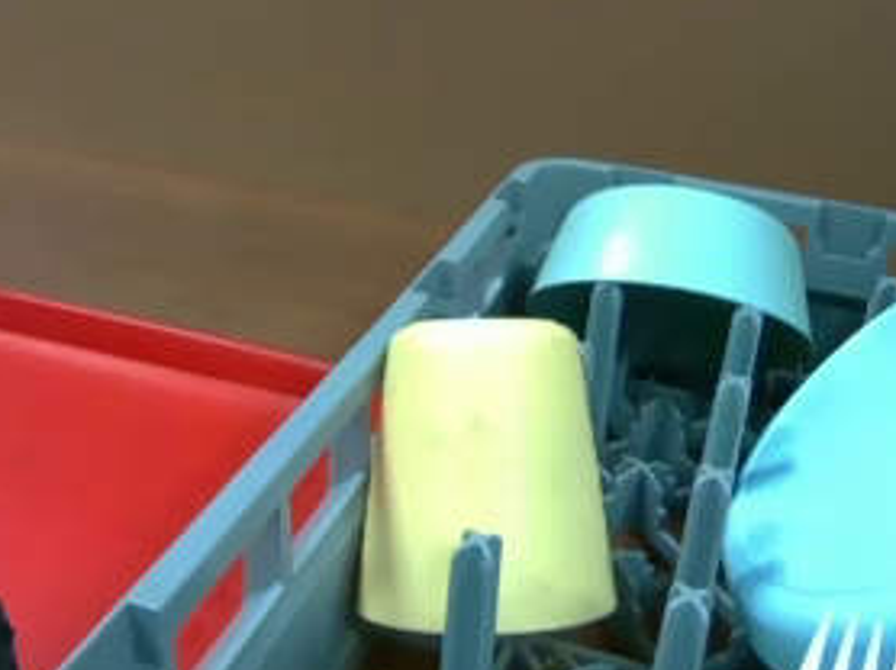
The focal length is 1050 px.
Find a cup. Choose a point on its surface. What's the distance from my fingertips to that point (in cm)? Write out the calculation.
Where the fingertips would meet: pixel (513, 644), depth ≈ 9.5 cm
Cup: pixel (485, 462), depth ≈ 28.7 cm
Ahead = object depth - fingertip depth = 28.7 - 9.5 = 19.2 cm
Right of the fingertips ≈ -0.8 cm
Down from the fingertips ≈ 2.0 cm
Straight-line distance = √(ahead² + right² + down²) = √(19.2² + (-0.8)² + 2.0²) = 19.3 cm
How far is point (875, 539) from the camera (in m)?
0.276
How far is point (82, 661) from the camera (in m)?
0.204
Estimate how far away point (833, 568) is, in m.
0.277
